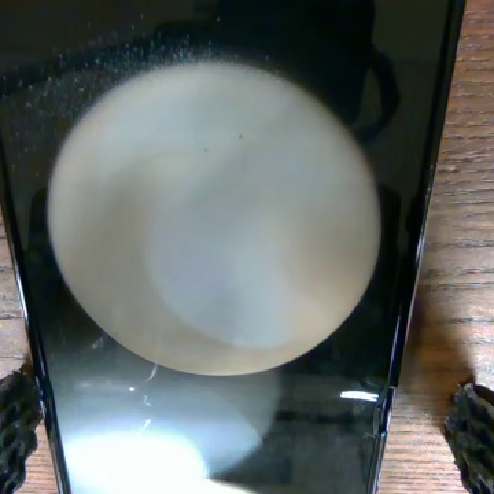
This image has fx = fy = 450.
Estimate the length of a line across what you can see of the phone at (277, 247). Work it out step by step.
Actual span ≈ 7.8 cm
Endpoints: (10, 247), (421, 247)
Apparent span = 421 − 10 = 411 px
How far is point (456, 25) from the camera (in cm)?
7.0
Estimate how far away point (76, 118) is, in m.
0.075
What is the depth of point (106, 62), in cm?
7.2
